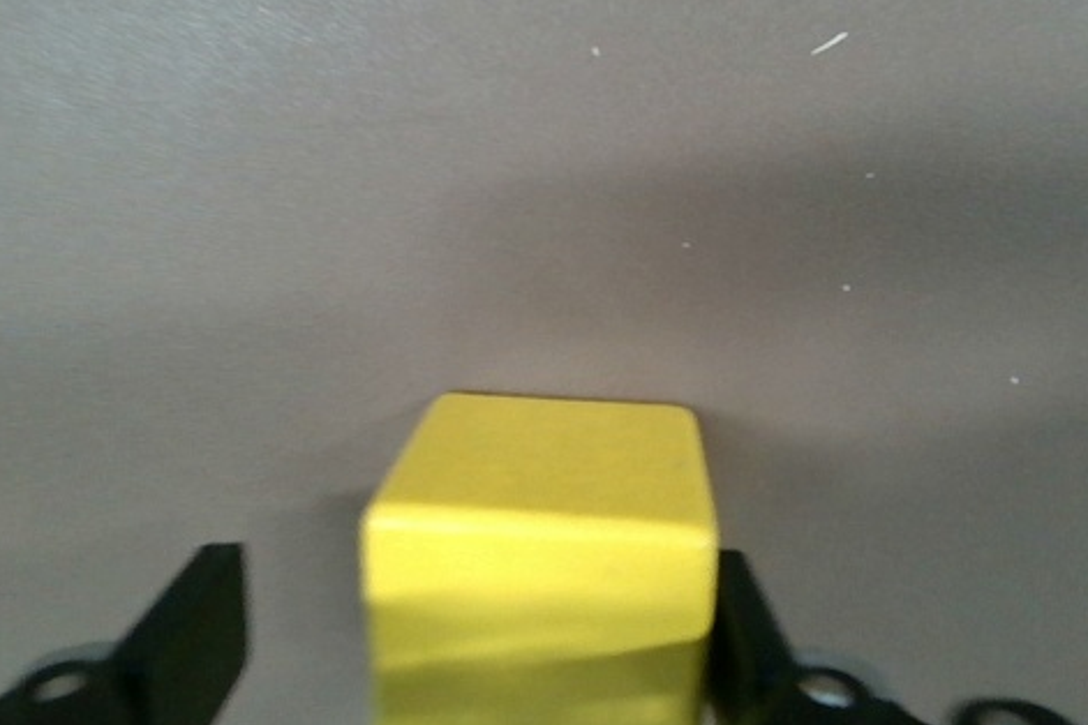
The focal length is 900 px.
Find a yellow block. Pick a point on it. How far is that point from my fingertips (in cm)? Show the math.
Where the fingertips would meet: pixel (480, 582), depth ≈ 16.4 cm
Yellow block: pixel (541, 543), depth ≈ 11.6 cm
Forward = object depth - fingertip depth = 11.6 - 16.4 = -4.8 cm
Right of the fingertips ≈ 1.1 cm
Down from the fingertips ≈ -2.3 cm
Total distance = sqrt(forward^2 + right^2 + down^2) = sqrt((-4.8)^2 + 1.1^2 + (-2.3)^2) = 5.4 cm
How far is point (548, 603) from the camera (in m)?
0.120
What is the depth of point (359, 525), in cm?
18.0
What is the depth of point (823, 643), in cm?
17.4
